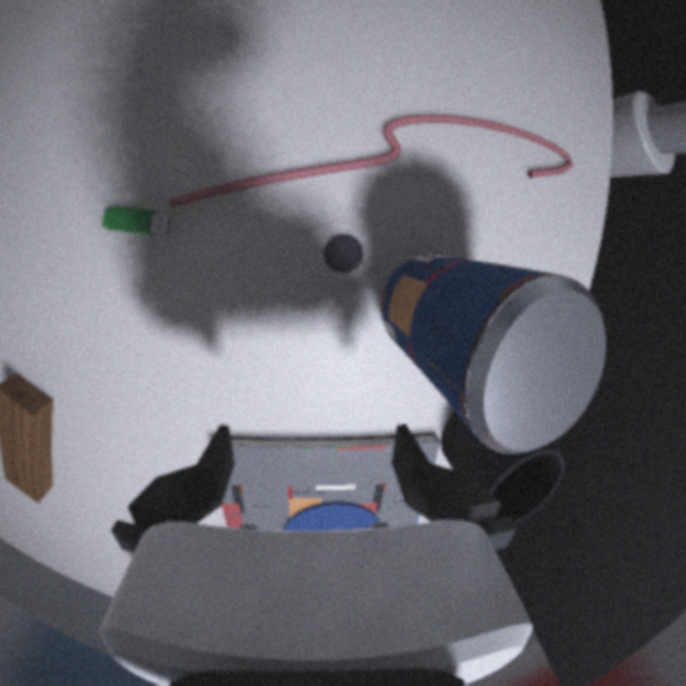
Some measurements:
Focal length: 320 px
Check: the block @ <25, 435> lies to the left of the end effector? Reply YES or NO. -> YES
how should u move the fingers to reach the can @ <499, 343> (side, height, depth)
Measure in inches. Use signs: + is right and down and forward. -> +2.1, -2.3, -1.6
Would you say the plug @ <136, 220> is less than 10in from the gripper's fingertips? Reply YES or NO. -> YES
Are you pointing at the coin @ <343, 252> closely enough that the miss is under 2in? Reply YES or NO. -> NO
Lining up with the mug @ <493, 465> — what's the left/right and up/down move for the gripper? Measure in inches. Count right and down as positive. -> +4.3, +1.4
How would you describe where point <374, 113> is, relative to the fingers, on all three gripper axes? Measure in inches. Use signs: + is right and down and forward. -> +1.5, -6.8, +3.2
how much to move the arm left or right and up or down so it lines up with point <552, 245>
Measure in inches. Positive means right and down. -> +7.2, -3.9
